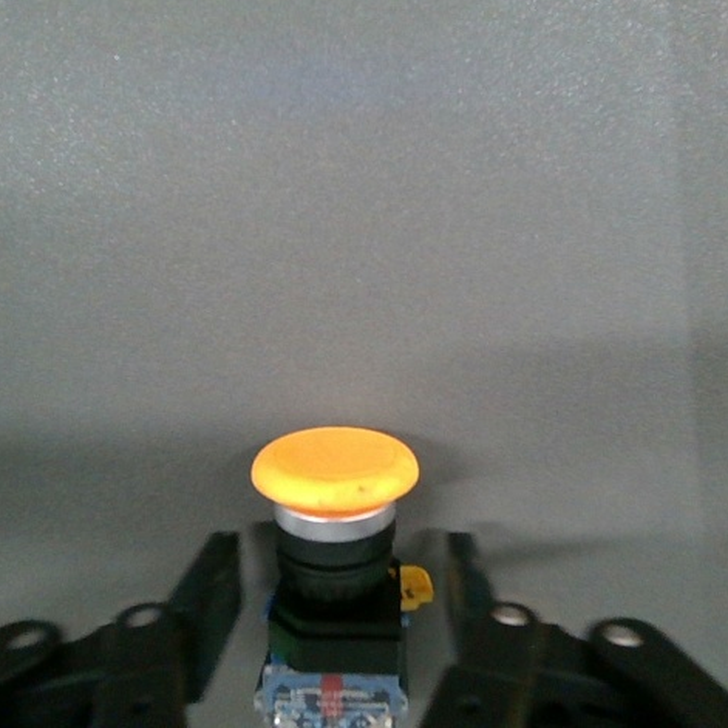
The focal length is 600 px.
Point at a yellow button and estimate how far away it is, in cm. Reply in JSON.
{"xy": [325, 472], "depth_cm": 14.0}
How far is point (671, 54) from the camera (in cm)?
14.3
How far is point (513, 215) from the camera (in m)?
0.151
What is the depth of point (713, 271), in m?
0.153
